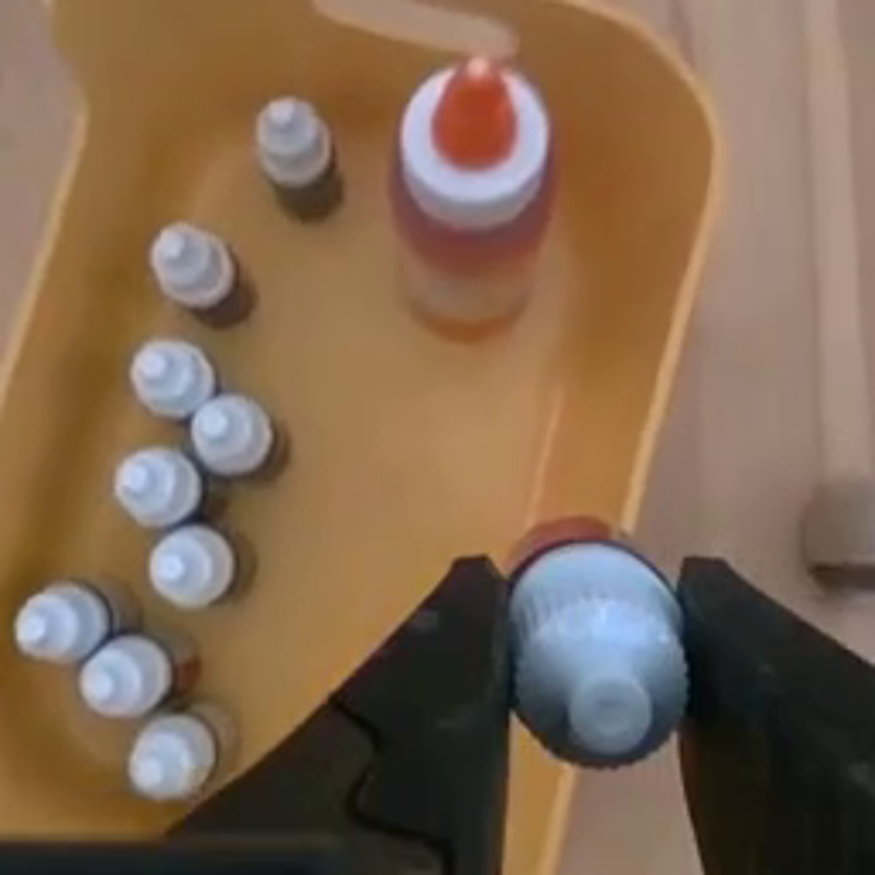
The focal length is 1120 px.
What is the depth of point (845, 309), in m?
0.299
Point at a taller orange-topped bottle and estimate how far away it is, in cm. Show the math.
Location: (476, 152)
Edge pixels: (391, 198), (552, 198)
Apparent size = 552 − 391 = 161 px
Actual size ≈ 3.1 cm
Depth = focal length × actual size ÷ apparent size = 1120 × 3.1 ÷ 161 = 21.6 cm
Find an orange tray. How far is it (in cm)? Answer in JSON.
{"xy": [459, 442], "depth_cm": 29.3}
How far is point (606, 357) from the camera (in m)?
0.273
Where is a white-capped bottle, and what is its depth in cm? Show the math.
Location: (240, 449)
Edge pixels: (189, 435), (281, 435)
Apparent size = 281 − 189 = 92 px
Actual size ≈ 2.2 cm
Depth = focal length × actual size ÷ apparent size = 1120 × 2.2 ÷ 92 = 26.8 cm
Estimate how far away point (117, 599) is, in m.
0.278
